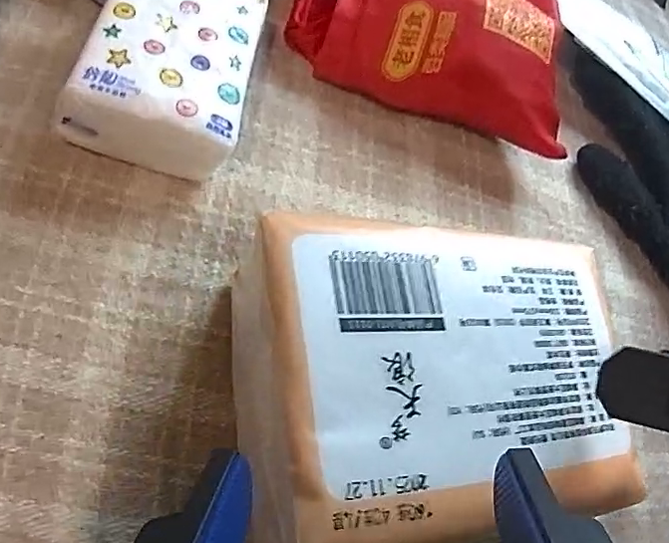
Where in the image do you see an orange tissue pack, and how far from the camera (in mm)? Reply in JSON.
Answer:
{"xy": [439, 380], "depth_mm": 139}

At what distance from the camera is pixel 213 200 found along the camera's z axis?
0.630ft

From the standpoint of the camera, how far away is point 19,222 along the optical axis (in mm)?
164

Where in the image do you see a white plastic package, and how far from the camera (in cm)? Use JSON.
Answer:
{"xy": [668, 70], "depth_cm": 29.1}

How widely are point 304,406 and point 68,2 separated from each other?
183 millimetres

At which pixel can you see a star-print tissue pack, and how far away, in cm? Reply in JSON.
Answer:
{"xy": [164, 70], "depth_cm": 16.8}

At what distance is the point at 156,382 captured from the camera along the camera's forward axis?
16.0cm

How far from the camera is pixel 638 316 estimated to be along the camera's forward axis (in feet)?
0.804

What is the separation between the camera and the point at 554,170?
264mm

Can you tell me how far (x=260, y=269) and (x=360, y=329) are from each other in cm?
2.7

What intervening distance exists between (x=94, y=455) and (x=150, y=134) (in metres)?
0.090

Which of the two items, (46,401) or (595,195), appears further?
(595,195)

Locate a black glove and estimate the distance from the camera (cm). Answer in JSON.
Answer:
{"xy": [646, 199], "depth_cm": 25.7}

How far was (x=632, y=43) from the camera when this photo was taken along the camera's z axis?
28.3cm

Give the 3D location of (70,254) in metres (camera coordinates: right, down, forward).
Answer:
(-0.077, -0.006, 0.166)

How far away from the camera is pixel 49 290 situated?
15.9 cm

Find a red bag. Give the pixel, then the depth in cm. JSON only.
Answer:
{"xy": [439, 40], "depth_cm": 21.5}

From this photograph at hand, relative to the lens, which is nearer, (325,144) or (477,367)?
(477,367)

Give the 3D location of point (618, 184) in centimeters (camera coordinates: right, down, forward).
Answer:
(12.9, -4.1, 25.7)

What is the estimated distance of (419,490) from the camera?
0.126 m

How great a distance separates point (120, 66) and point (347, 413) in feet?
0.376

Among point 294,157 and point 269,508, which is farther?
point 294,157
